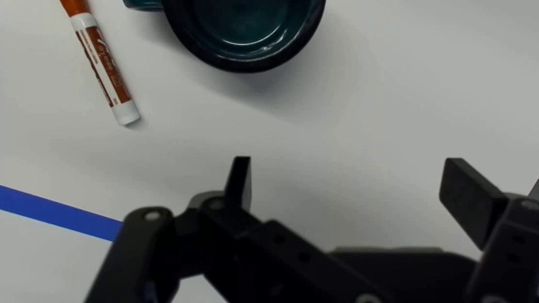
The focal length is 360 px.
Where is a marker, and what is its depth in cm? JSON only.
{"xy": [103, 60], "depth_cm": 28.6}
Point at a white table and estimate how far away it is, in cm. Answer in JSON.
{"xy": [402, 99], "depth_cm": 34.0}
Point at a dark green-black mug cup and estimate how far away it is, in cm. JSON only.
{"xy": [242, 11], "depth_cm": 28.4}
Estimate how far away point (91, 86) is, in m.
0.301
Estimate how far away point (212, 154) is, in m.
0.332
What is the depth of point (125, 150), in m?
0.320
